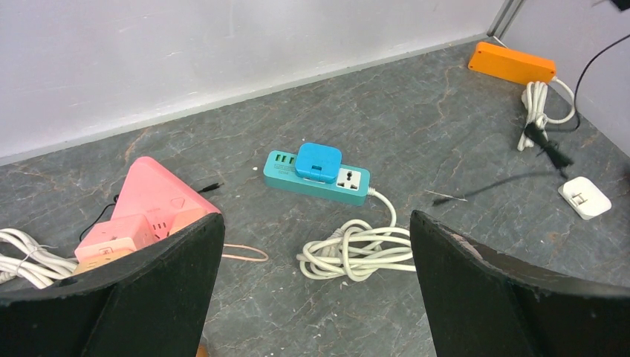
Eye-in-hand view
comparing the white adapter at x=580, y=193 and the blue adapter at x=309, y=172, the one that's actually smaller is the white adapter.
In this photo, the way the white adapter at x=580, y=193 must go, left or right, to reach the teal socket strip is left.
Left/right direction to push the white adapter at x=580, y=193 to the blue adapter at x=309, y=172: left.
